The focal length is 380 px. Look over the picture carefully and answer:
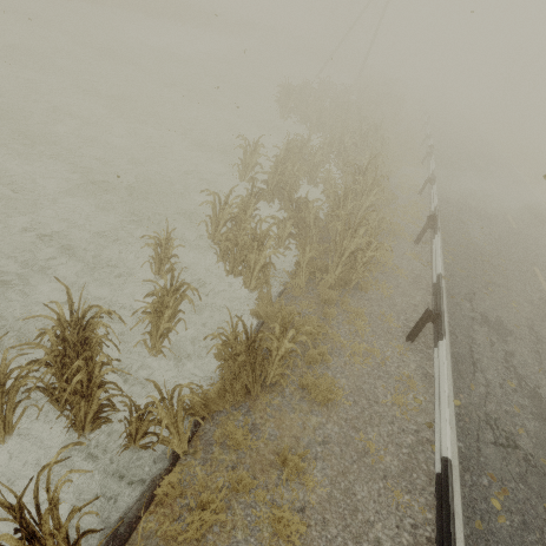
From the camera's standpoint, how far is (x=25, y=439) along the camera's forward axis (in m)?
5.11

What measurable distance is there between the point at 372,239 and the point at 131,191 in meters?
6.72

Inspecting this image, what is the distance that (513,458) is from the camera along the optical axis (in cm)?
625

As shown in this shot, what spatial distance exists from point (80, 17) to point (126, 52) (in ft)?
21.1

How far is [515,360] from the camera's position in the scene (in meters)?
8.36

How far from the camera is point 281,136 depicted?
18.5m

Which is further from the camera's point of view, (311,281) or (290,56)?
(290,56)

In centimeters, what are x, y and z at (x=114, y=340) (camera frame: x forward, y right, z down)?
(667, -269, 113)

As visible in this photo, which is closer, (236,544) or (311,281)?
(236,544)

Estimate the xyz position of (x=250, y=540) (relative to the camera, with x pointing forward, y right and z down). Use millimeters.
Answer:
(4527, -244, 3079)

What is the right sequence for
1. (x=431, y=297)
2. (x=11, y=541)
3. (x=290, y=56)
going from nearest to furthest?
(x=11, y=541), (x=431, y=297), (x=290, y=56)

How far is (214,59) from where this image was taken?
27607mm

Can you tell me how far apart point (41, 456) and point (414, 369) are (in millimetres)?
6257

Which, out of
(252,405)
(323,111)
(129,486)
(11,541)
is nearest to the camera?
(11,541)

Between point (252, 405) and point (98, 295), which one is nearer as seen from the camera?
point (252, 405)

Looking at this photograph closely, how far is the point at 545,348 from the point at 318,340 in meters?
6.21

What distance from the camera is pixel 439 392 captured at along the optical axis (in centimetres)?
605

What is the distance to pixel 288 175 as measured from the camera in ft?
39.9

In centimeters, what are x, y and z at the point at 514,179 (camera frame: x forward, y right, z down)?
(2410, 1612, -623)
